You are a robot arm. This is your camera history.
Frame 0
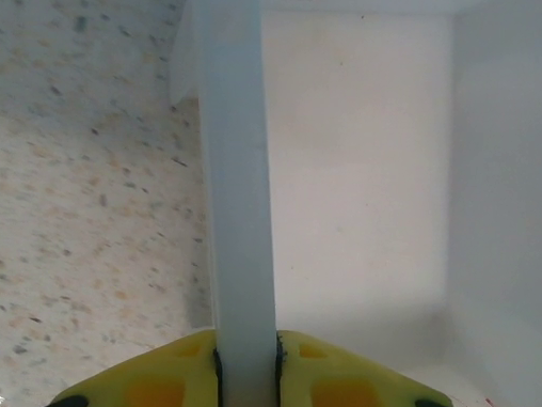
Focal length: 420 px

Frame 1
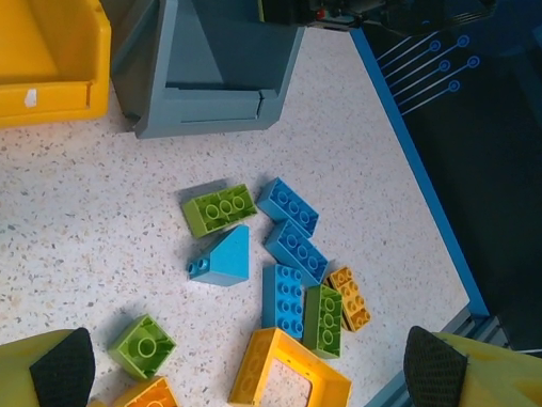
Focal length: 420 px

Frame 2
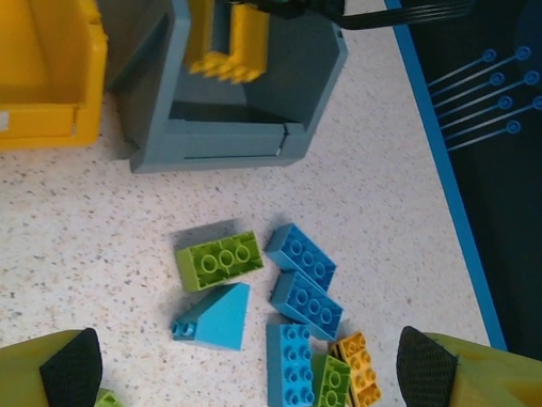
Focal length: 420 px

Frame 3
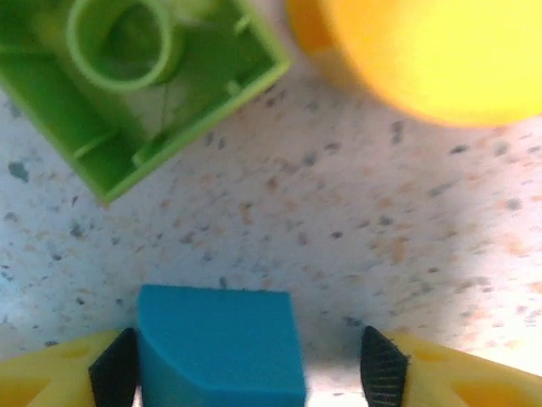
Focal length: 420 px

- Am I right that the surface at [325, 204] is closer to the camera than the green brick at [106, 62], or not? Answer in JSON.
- {"value": false}
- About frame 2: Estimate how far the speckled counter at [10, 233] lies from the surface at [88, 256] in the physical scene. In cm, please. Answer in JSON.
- {"value_cm": 5}
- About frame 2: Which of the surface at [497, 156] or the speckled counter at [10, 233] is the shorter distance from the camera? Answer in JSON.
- {"value": "speckled counter at [10, 233]"}
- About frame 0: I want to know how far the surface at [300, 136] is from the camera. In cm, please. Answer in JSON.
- {"value_cm": 15}
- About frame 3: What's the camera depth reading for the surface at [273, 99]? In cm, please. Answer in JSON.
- {"value_cm": 8}
